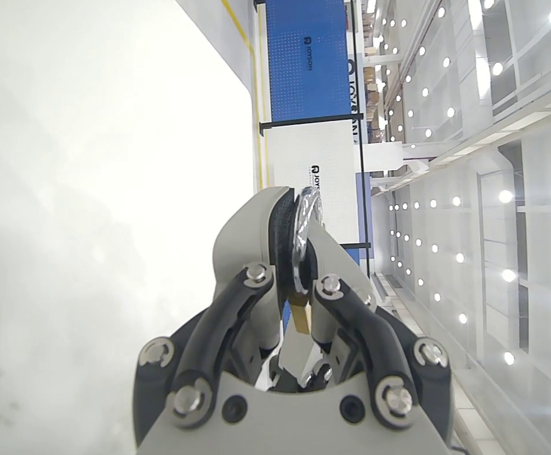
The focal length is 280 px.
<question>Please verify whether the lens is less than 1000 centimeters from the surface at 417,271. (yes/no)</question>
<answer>yes</answer>
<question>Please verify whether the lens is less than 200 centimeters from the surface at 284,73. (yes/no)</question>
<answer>no</answer>
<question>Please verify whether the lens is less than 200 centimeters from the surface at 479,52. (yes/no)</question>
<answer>no</answer>
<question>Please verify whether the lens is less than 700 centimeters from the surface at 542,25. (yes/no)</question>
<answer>yes</answer>
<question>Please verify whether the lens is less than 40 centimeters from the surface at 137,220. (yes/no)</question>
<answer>yes</answer>
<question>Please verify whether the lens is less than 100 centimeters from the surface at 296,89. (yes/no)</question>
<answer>no</answer>
